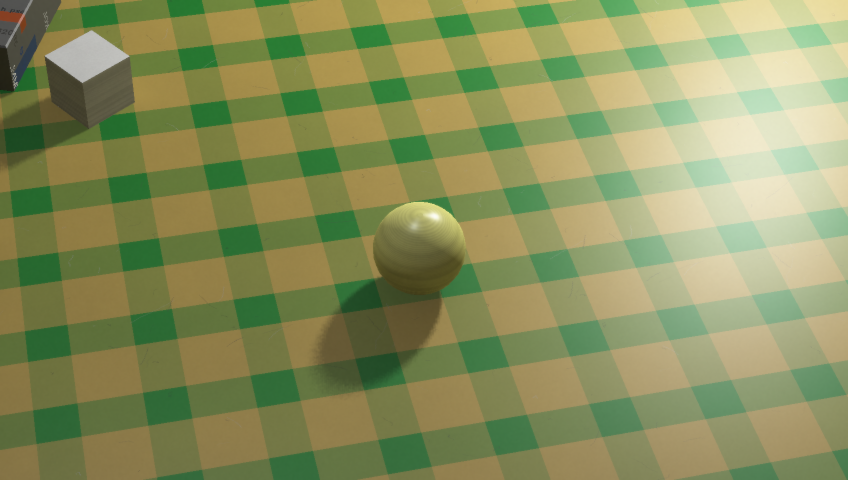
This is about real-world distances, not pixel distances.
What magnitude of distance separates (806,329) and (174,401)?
269mm

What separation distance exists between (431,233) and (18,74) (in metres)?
0.244

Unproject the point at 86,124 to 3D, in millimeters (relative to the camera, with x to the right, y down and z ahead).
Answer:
(-160, -55, 814)

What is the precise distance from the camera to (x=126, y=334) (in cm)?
72.3

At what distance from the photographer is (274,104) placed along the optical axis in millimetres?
832

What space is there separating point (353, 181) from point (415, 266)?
0.297ft

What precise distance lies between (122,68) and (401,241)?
0.182 meters

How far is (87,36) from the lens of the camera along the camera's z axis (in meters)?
0.820

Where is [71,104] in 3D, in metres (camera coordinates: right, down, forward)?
(-0.167, -0.064, 0.815)

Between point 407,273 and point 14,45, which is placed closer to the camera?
point 407,273

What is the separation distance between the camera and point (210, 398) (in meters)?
0.699

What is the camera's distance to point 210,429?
688 millimetres

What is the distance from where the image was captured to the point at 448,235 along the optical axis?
721 mm

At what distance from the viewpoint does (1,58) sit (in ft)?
2.686

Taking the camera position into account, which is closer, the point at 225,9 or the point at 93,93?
the point at 93,93

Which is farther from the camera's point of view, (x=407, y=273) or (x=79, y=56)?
(x=79, y=56)

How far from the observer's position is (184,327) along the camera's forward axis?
0.726 meters
